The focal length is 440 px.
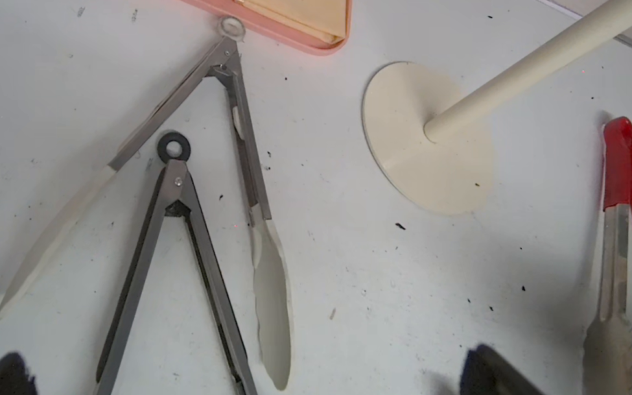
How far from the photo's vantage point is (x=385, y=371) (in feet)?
1.087

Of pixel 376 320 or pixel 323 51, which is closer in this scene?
pixel 376 320

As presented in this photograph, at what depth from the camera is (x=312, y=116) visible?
36.4 centimetres

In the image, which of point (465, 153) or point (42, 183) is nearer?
point (42, 183)

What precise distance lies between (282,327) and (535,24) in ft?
1.603

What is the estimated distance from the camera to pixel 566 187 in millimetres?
488

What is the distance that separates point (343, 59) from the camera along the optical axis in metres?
0.398

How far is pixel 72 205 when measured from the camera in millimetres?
231

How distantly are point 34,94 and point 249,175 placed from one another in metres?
0.155

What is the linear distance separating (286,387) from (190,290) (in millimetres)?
82

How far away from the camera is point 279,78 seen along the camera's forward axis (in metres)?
0.359

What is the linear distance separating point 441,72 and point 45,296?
1.290ft

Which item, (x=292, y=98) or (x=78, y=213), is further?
(x=292, y=98)

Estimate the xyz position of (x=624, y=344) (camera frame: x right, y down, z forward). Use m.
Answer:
(0.227, 0.099, 0.398)

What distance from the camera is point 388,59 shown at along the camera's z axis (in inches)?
16.73

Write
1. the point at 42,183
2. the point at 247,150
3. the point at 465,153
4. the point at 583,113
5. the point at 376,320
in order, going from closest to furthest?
the point at 42,183 → the point at 247,150 → the point at 376,320 → the point at 465,153 → the point at 583,113

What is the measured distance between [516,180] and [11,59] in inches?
17.43

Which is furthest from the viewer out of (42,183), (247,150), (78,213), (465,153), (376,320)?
(465,153)

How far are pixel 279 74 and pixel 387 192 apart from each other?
0.127 meters

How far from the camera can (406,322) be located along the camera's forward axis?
1.151 ft

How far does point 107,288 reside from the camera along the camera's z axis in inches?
10.02

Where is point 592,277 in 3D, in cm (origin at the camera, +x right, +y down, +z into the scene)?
(24.3, 6.1, 46.2)

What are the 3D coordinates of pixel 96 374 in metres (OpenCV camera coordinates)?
(-0.122, 0.091, 0.241)
